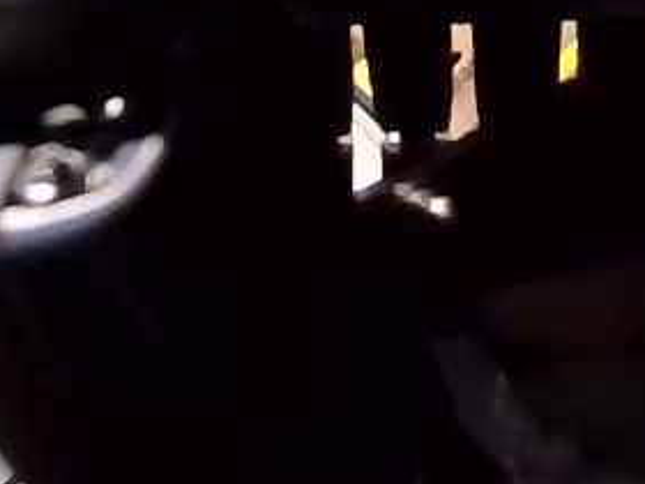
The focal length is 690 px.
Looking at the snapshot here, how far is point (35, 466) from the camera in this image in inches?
2.51

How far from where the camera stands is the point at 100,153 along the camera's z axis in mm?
56

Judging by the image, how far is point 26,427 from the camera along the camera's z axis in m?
0.061

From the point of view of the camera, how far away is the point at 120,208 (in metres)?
0.054

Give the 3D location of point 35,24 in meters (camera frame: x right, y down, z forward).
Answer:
(-0.023, -0.018, 0.058)

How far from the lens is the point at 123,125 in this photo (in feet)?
0.188

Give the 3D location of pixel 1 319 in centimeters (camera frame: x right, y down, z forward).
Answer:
(-2.3, 0.5, 5.5)

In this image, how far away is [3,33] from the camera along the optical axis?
0.059m

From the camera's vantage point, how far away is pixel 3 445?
63 millimetres

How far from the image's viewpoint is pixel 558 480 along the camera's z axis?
9.8 centimetres

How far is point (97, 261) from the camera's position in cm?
5.4
